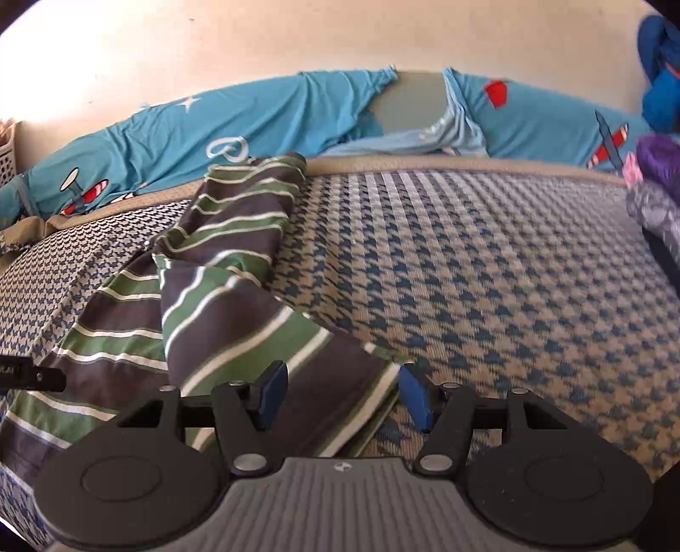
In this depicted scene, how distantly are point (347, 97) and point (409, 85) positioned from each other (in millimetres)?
106

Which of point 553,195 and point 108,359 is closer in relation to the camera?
point 108,359

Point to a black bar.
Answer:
(32, 375)

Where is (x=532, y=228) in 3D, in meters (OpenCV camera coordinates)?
(0.218, -0.076, 0.309)

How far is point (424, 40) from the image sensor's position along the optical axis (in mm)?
443

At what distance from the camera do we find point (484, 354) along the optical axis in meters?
0.193

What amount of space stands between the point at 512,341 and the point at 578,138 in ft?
1.804

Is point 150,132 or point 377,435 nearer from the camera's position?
point 377,435

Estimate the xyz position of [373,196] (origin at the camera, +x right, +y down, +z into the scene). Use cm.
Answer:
(4.0, -12.5, 38.5)

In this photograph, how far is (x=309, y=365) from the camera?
0.601 ft

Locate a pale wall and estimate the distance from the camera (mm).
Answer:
[297,38], 443 mm

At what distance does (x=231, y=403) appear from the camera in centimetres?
8.1

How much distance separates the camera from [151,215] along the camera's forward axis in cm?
43.0

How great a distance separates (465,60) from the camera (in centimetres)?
45.8

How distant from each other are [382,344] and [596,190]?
509 mm

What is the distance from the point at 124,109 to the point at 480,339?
775 millimetres

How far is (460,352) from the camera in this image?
7.73 inches

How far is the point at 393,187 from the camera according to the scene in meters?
0.399
